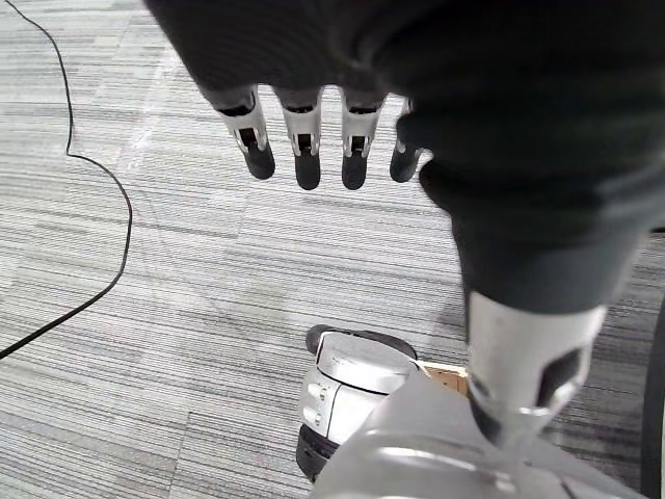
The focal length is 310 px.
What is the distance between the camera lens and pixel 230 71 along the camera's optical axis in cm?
7.8

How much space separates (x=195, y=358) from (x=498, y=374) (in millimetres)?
573

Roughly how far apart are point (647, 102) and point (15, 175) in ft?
3.385

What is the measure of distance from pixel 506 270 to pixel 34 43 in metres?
1.265

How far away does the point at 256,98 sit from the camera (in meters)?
0.123

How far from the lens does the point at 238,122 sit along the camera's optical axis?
13.5cm

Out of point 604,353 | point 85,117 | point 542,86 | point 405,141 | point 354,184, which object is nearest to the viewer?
point 542,86

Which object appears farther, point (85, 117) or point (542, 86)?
point (85, 117)

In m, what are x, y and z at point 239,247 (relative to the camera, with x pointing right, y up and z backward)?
(-0.192, 0.021, -0.594)

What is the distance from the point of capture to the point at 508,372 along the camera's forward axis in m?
0.083

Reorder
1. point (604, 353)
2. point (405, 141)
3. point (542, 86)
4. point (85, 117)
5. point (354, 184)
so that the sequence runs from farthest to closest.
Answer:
point (85, 117) → point (604, 353) → point (354, 184) → point (405, 141) → point (542, 86)

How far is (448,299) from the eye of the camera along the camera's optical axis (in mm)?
526

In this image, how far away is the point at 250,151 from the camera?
0.157m

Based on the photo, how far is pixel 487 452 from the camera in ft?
0.492

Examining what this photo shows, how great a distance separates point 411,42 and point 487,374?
0.082 meters

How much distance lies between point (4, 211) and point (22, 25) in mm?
584

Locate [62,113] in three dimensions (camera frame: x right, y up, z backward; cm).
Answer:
(-65.2, 34.0, -73.3)

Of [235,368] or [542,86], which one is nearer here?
[542,86]

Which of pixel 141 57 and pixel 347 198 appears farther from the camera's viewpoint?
pixel 141 57

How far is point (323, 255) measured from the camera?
0.571 m

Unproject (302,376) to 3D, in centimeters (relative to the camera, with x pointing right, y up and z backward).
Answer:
(-6.4, -19.6, -52.4)

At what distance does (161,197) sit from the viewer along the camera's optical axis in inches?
25.29

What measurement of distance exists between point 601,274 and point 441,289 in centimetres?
48.8
